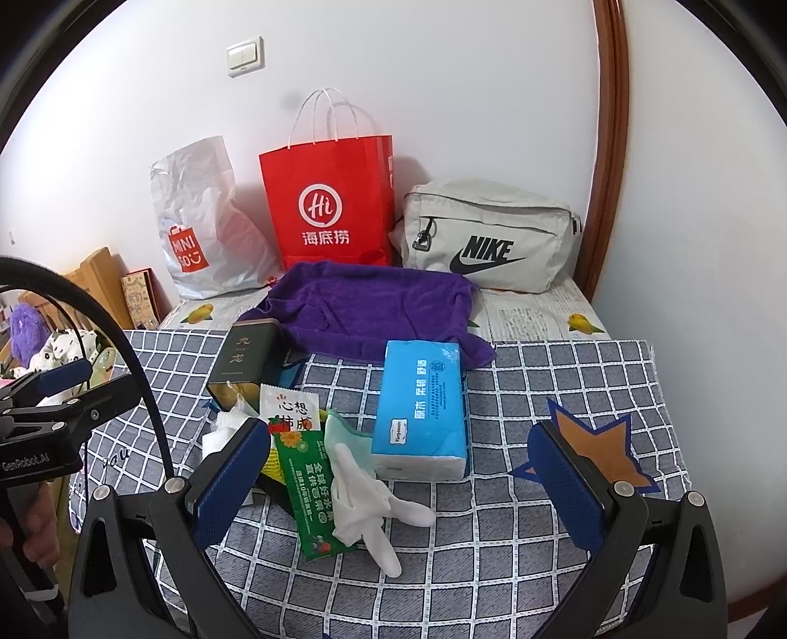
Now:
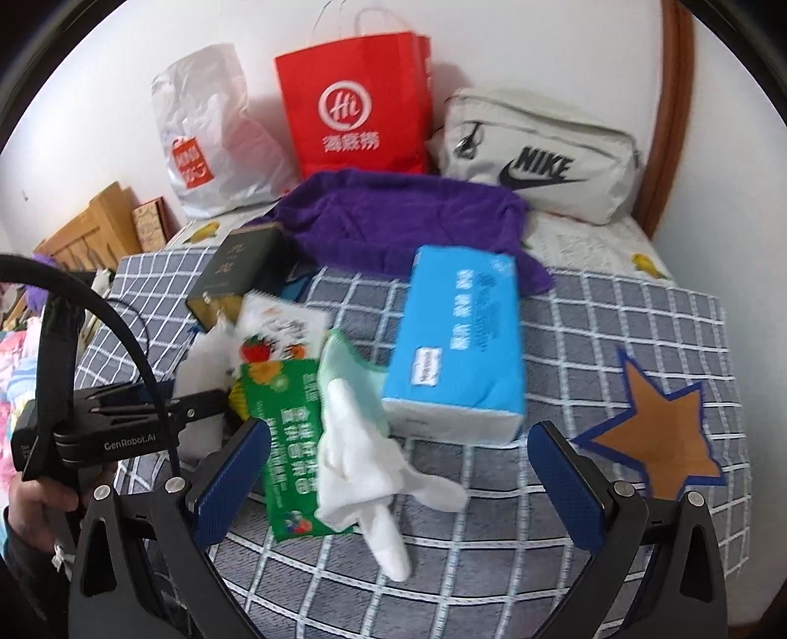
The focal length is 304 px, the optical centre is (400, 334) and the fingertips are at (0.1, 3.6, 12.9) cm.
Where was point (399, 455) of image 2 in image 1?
[386, 488]
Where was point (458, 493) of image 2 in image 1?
[429, 513]
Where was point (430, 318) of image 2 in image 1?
[398, 397]
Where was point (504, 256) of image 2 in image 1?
[451, 344]
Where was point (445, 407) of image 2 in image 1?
[413, 457]
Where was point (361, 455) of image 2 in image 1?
[360, 490]
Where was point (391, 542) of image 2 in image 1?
[386, 549]
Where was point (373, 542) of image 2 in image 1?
[373, 551]
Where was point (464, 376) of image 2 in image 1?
[424, 436]
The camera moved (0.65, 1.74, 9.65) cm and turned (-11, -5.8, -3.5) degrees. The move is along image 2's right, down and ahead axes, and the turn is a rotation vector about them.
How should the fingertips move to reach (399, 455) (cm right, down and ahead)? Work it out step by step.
Same point in image 1: (386, 488)
Lens distortion: too large to triangulate
Depth by eye ≈ 15.8 cm
Right of the camera ≈ 0.0 cm
Down from the camera ≈ 6.7 cm
Offset = (right, down, depth) − fingertips = (0.0, 6.7, 15.8) − (0.1, 3.6, 12.9) = (-0.1, 3.1, 2.9) cm
Between the fingers? no
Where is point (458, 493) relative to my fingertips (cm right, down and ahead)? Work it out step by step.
Same point in image 1: (429, 513)
Lens distortion: too large to triangulate
Depth by eye ≈ 16.8 cm
Right of the camera ≈ 3.6 cm
Down from the camera ≈ 9.9 cm
Offset = (right, down, depth) − fingertips = (3.6, 9.9, 16.8) − (0.1, 3.6, 12.9) = (3.5, 6.3, 3.9) cm
Between the fingers? no
